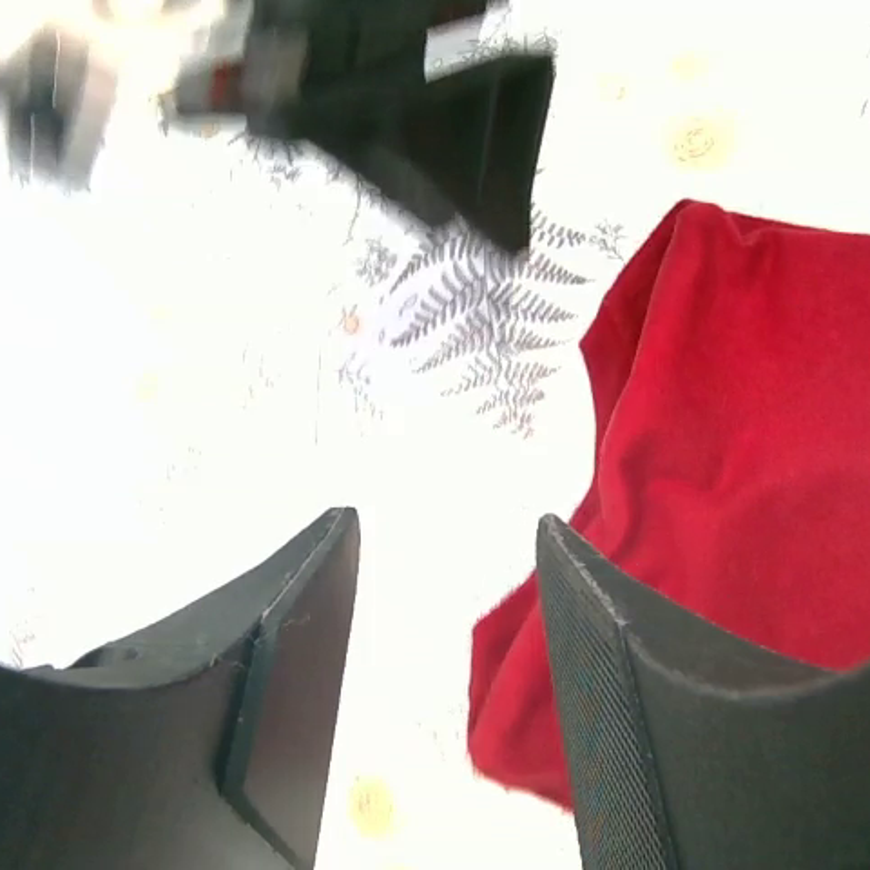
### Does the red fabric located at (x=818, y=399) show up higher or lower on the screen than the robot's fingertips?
higher

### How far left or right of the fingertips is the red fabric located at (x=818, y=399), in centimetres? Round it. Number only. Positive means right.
14

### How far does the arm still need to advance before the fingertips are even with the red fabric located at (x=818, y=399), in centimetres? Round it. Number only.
10

